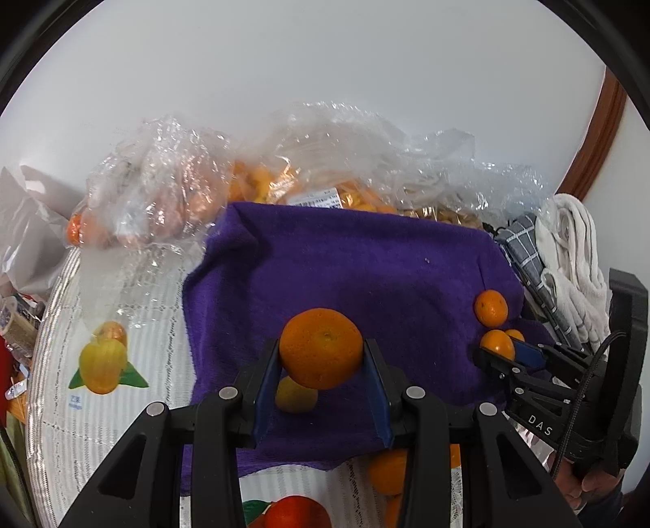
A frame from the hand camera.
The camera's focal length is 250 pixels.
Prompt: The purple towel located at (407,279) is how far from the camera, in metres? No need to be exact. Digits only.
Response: 0.25

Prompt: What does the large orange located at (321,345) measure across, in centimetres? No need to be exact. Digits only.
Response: 4

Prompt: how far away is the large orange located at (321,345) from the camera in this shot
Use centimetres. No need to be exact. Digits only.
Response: 10

